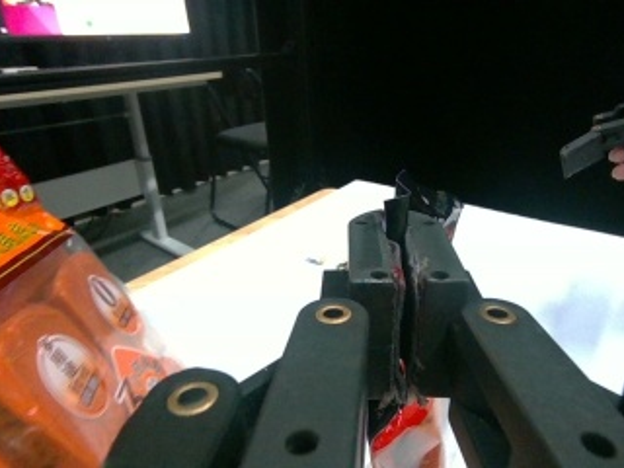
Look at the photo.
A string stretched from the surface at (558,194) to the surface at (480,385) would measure 124 cm.
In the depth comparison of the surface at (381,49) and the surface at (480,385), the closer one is the surface at (480,385).
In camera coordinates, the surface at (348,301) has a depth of 8 cm.
